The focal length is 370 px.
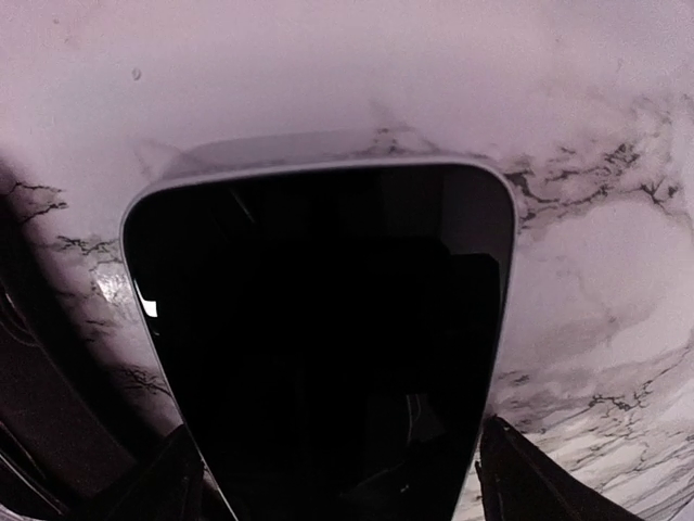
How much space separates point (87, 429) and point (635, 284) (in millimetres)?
153

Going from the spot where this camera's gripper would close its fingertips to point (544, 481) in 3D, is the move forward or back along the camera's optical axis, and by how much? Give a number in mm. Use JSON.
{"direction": "back", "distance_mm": 34}

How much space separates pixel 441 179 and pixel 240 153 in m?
0.035

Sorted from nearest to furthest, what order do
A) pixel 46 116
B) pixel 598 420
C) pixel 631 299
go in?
1. pixel 46 116
2. pixel 631 299
3. pixel 598 420

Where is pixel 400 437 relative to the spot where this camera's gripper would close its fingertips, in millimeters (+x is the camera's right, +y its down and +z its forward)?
(15, -6, -7)

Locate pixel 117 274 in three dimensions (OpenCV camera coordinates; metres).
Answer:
(-0.047, 0.003, 0.071)

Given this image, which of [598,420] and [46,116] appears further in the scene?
[598,420]

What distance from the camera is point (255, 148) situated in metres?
0.061

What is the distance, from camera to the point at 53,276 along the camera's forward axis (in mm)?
71

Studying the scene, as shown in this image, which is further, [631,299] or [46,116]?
[631,299]

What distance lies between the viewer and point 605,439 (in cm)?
10.2

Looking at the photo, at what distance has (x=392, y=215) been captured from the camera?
0.064 m

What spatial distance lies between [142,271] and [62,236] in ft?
0.076

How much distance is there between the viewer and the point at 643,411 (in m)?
0.098

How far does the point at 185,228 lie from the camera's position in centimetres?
6.4

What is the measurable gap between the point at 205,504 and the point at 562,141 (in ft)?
0.471

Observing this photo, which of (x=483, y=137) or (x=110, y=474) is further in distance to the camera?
(x=110, y=474)

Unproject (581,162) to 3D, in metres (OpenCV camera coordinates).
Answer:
(0.048, -0.019, 0.062)

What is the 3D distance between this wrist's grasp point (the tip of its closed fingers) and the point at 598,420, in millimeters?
86

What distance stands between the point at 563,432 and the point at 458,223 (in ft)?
0.286

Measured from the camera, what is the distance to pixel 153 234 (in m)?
0.064

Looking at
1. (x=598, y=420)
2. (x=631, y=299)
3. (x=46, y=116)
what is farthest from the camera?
(x=598, y=420)

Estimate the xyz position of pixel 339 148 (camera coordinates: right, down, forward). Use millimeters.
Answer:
(0, -19, 62)

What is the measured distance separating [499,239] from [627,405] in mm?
91

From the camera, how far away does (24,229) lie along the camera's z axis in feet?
0.216

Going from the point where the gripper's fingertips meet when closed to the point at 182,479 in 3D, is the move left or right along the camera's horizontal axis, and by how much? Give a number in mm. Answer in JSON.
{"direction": "left", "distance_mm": 41}

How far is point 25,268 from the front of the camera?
0.068m
